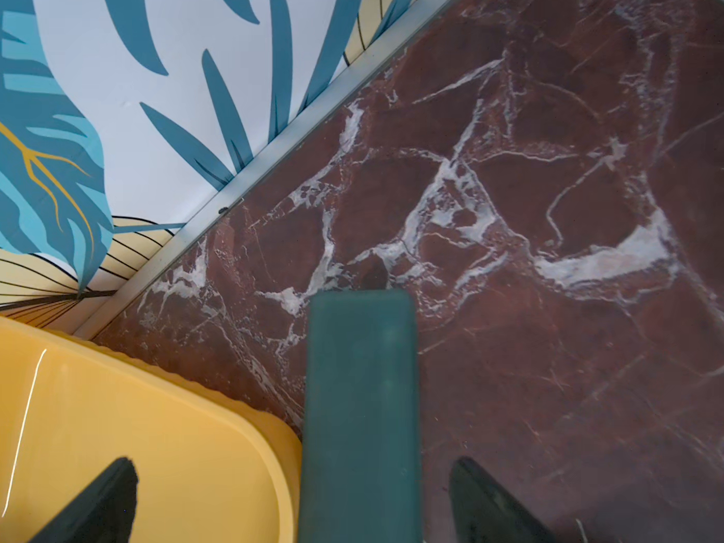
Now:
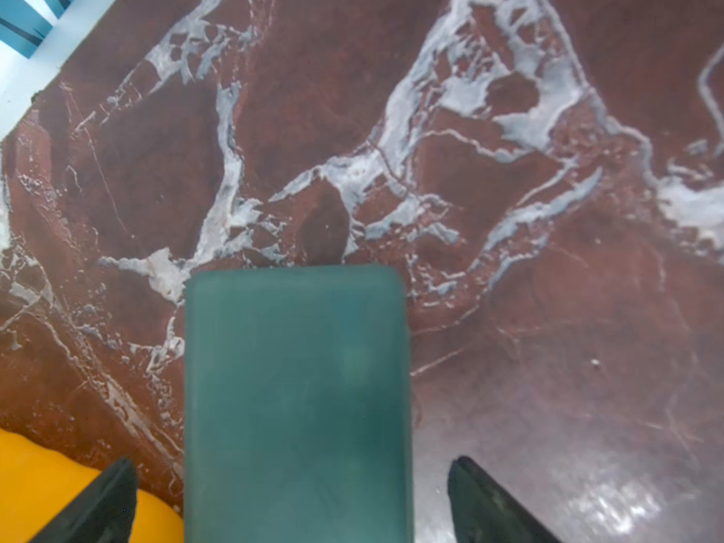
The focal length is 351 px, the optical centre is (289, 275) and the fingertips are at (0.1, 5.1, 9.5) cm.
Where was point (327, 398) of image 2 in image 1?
[376, 349]
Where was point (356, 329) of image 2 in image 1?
[392, 319]
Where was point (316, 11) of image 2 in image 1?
[372, 179]
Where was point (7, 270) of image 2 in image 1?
[201, 298]
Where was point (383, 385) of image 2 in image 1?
[404, 348]
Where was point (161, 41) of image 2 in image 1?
[296, 189]
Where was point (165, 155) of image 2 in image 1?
[294, 241]
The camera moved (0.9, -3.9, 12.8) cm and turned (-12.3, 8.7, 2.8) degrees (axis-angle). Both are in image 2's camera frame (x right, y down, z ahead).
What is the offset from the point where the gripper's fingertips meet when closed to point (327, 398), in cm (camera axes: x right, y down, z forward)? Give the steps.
Match in image 1: (376, 349)
Lens distortion: small
Corrected for the turn = (376, 349) rotated by (12.3, -8.7, -2.8) degrees = (321, 269)
Shift in y = 269 - 398 = -129 px
Pixels from centre = 269 - 275 = -6 px
Depth = (focal length * move down - pixels from centre * move ahead) / shift = (351 * (-3.9) - (-6) * 12.8) / (-129) = (-1368.9 - (-76.8)) / (-129) = -1292.1 / (-129) = 10.0 cm
Right of the camera: about 1.1 cm
Down from the camera: about 3.3 cm
From the fingertips = (right, down, depth) - fingertips = (1.1, 3.3, 10.0) - (0.1, 5.1, 9.5) = (1.0, -1.8, 0.5) cm
Between the fingers? maybe
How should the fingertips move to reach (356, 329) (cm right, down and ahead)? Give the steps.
Match in image 1: (392, 319)
Lens distortion: small
Corrected for the turn = (392, 319) rotated by (12.3, -8.7, -2.8) degrees = (336, 239)
Shift in y = 239 - 329 = -90 px
Pixels from centre = 239 - 275 = -36 px
Depth = (focal length * move down - pixels from centre * move ahead) / shift = (351 * (-3.9) - (-36) * 12.8) / (-90) = (-1368.9 - (-460.8)) / (-90) = -908.1 / (-90) = 10.1 cm
Right of the camera: about 1.9 cm
Down from the camera: about 1.4 cm
From the fingertips = (right, down, depth) - fingertips = (1.9, 1.4, 10.1) - (0.1, 5.1, 9.5) = (1.8, -3.7, 0.6) cm
Between the fingers? no
